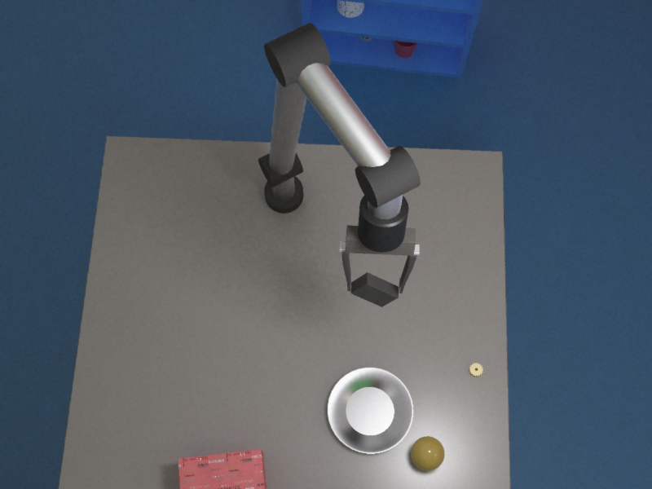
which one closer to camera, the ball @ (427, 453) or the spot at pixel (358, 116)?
spot at pixel (358, 116)

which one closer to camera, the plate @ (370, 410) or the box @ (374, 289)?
box

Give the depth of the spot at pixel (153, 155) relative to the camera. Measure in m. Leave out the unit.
2.03

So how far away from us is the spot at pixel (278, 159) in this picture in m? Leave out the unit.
1.71

